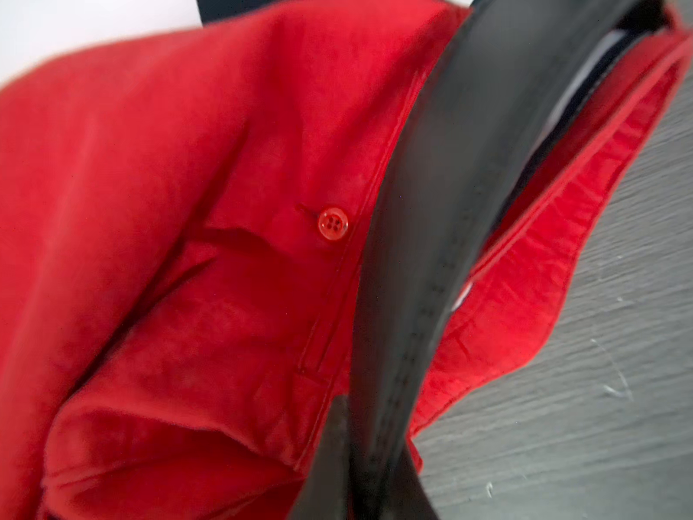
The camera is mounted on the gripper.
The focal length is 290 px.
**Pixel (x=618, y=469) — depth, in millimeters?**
134 mm.

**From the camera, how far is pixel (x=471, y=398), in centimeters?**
15.7 cm.

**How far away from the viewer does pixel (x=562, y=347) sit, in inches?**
5.9 in.

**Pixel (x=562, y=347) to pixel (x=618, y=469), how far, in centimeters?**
5.3 cm.

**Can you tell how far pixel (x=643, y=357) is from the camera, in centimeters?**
13.9 cm.

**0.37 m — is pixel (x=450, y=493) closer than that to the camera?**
Yep.

